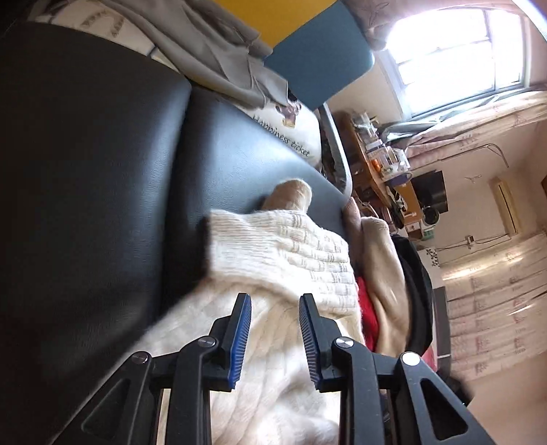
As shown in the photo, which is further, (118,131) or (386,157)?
(386,157)

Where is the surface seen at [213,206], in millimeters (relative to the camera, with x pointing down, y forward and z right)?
(-17, 230, -63)

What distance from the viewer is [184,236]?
0.192m

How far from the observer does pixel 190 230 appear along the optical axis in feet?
0.652

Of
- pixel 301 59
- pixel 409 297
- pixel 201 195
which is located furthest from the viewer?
pixel 301 59

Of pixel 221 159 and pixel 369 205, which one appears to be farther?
pixel 369 205

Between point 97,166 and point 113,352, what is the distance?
145mm

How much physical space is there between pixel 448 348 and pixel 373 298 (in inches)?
111.63

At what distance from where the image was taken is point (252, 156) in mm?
317

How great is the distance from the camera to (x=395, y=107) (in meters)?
1.251

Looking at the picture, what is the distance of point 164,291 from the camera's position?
161mm

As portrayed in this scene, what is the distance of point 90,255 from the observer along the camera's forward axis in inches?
4.65

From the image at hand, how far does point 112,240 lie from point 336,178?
0.787 metres

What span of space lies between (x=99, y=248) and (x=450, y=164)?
256.4cm

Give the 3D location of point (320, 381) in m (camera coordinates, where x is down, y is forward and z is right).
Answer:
(0.055, 0.063, 0.016)

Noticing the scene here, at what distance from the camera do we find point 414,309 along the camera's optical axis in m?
0.439

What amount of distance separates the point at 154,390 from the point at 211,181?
0.700 feet

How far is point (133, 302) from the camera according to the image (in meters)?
0.134

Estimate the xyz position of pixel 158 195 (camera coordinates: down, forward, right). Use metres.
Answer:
(-0.027, 0.185, -0.105)

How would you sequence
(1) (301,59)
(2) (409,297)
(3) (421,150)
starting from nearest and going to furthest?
1. (2) (409,297)
2. (1) (301,59)
3. (3) (421,150)

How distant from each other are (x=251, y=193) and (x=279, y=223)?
88 millimetres

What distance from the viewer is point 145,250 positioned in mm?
157

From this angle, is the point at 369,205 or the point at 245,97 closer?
the point at 245,97
